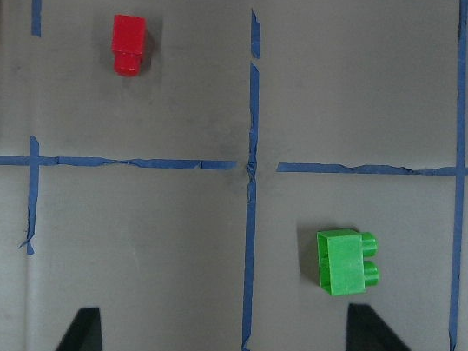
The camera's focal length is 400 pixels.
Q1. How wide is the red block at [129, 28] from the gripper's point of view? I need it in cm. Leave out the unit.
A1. 3.2

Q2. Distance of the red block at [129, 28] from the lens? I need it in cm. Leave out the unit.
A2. 40.6

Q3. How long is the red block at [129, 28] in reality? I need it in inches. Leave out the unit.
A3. 2.3

